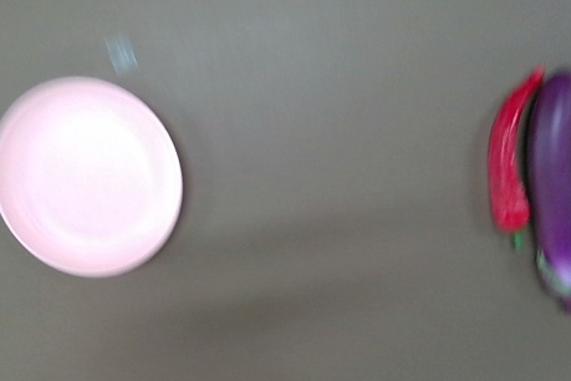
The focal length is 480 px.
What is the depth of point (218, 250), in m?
0.529
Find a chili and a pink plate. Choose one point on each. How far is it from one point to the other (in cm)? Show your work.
Chili: at (509, 152), depth ~ 47.7 cm
Pink plate: at (86, 174), depth ~ 50.4 cm
Difference across the image ~ 42.9 cm
Depth difference = 50.4 - 47.7 = 2.7 cm
Straight-line distance = sqrt(difference across the image**2 + depth difference**2) = sqrt(42.9**2 + 2.7**2) = 43.0 cm
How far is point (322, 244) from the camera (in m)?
0.523
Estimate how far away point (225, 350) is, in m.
0.559
